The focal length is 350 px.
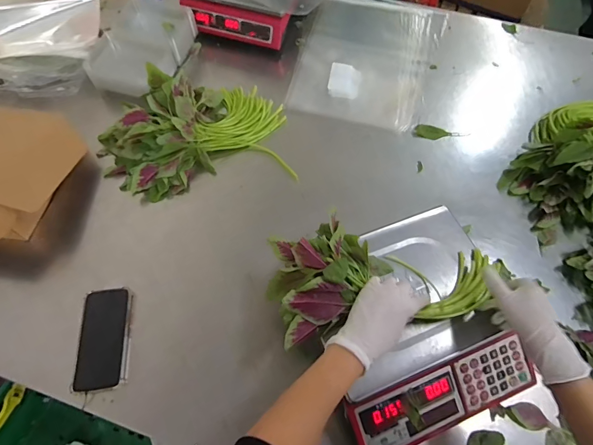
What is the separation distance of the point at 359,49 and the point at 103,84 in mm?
694

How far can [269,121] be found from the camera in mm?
850

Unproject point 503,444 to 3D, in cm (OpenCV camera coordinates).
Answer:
(31.6, 33.8, 53.9)

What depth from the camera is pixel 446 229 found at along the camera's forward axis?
1.970ft

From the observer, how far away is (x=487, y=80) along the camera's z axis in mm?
979

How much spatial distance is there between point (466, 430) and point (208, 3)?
111.7 cm

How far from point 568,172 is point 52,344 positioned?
0.98 meters

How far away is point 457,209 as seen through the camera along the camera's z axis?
770 millimetres

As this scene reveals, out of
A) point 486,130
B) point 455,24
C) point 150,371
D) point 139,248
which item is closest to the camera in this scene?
point 150,371

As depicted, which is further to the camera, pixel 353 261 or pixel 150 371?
pixel 150 371

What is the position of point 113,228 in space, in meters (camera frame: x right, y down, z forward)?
(-0.376, 0.013, 0.724)

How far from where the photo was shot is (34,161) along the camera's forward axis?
0.70m

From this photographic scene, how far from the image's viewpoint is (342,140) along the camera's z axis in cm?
87.8

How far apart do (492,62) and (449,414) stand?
954 millimetres

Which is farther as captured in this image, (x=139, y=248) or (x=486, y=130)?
(x=486, y=130)

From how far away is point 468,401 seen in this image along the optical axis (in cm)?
52.4

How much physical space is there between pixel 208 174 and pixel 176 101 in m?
0.17

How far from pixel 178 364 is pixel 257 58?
82.0cm

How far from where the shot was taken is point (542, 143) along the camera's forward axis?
80.2 centimetres

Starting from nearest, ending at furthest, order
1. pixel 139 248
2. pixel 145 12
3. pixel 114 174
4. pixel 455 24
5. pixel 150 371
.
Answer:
pixel 150 371
pixel 139 248
pixel 114 174
pixel 145 12
pixel 455 24

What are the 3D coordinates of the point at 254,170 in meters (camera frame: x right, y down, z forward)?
(-0.094, -0.115, 0.784)

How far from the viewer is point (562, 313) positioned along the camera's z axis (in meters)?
0.64

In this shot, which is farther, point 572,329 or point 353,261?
point 572,329
